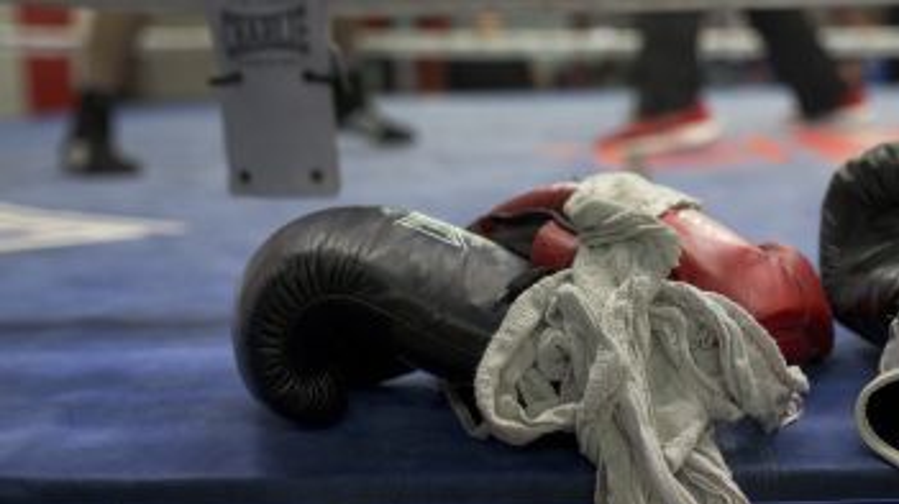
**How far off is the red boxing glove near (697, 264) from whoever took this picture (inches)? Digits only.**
49

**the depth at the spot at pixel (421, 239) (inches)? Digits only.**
47

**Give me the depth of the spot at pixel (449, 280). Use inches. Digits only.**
47

